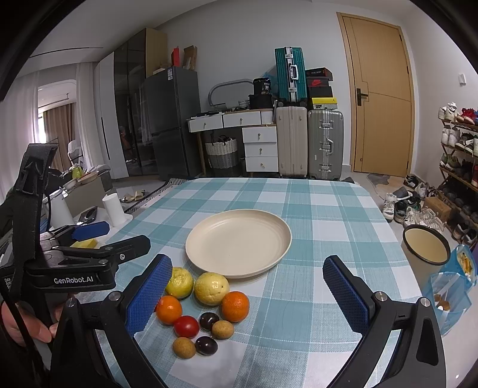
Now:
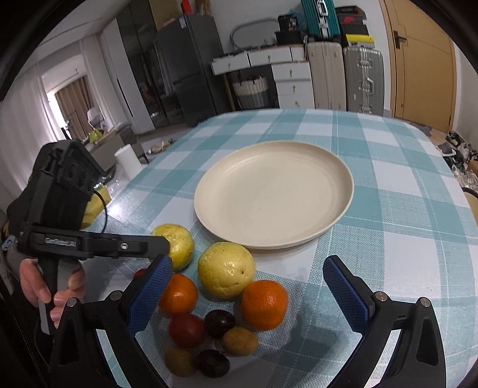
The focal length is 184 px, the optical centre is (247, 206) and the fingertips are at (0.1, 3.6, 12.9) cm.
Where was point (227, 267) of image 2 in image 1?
[213, 283]
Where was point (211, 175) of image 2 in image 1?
[196, 232]
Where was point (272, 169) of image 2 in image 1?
[238, 229]
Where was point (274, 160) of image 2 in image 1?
[239, 223]
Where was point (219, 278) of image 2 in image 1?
[209, 289]
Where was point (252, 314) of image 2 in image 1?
[229, 311]
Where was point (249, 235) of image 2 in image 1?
[224, 269]
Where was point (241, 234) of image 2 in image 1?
[218, 270]
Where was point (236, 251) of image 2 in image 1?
[218, 275]
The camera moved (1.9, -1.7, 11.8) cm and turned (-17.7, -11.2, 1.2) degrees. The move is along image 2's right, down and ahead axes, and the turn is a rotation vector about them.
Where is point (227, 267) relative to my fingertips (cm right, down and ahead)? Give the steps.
Same point in image 1: (213, 283)
Lens distortion: too large to triangulate
Depth ≈ 13.2 cm
Right of the camera ≈ -1.5 cm
Down from the camera ≈ 4.6 cm
Offset = (right, down, depth) - fingertips = (-1.5, 4.6, 13.2) - (0.1, 3.6, 12.9) = (-1.6, 1.0, 0.3) cm
Is that point where the fingertips would close? yes
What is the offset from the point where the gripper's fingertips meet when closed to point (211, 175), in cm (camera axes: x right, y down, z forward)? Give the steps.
Same point in image 1: (196, 232)
Lens distortion: too large to triangulate
Depth ≈ 26.1 cm
Right of the camera ≈ -5.2 cm
Down from the camera ≈ -4.6 cm
Offset = (right, down, depth) - fingertips = (-5.2, -4.6, 26.1) - (0.1, 3.6, 12.9) = (-5.3, -8.2, 13.2) cm
Is that point where the fingertips would close? no
